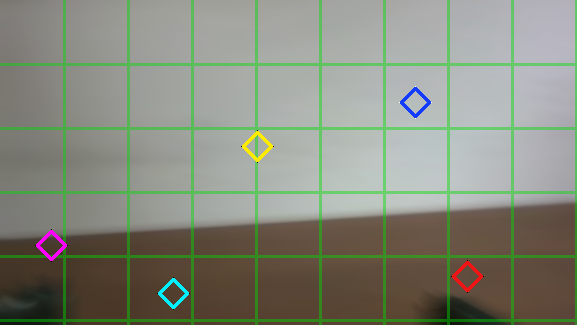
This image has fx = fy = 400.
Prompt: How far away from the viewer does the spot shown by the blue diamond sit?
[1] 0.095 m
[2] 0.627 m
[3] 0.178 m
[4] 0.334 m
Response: [2] 0.627 m

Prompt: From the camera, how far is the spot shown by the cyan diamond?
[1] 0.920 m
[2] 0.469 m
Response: [2] 0.469 m

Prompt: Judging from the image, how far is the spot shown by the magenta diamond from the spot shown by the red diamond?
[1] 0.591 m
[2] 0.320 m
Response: [1] 0.591 m

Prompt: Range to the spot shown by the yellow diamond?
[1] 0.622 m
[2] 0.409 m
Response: [1] 0.622 m

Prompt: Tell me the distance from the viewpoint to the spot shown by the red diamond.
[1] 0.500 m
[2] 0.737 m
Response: [1] 0.500 m

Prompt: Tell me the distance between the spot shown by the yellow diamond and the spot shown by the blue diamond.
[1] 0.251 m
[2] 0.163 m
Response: [1] 0.251 m

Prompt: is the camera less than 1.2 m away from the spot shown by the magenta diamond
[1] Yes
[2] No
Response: [1] Yes

